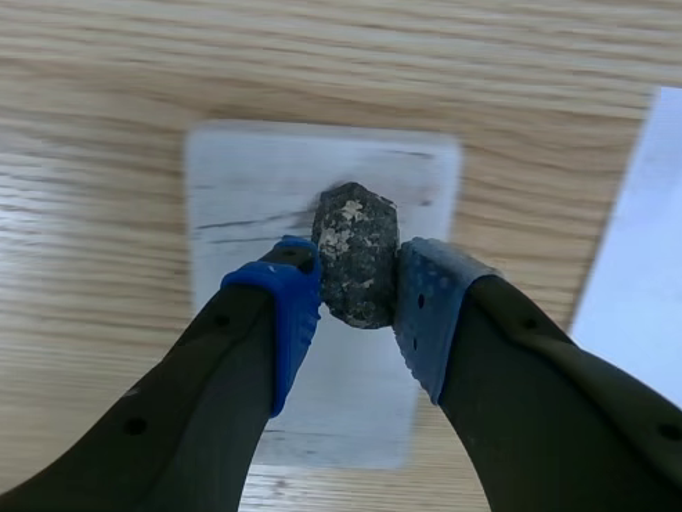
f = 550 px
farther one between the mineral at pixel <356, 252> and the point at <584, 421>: The mineral at pixel <356, 252>.
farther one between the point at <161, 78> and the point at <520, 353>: The point at <161, 78>.
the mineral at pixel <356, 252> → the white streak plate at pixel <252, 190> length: 3.2 centimetres.
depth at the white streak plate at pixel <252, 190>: 12.2 centimetres.
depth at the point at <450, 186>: 12.3 centimetres.
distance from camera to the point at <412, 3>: 11.7 centimetres.
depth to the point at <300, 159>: 11.9 centimetres.
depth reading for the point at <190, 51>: 12.1 centimetres.
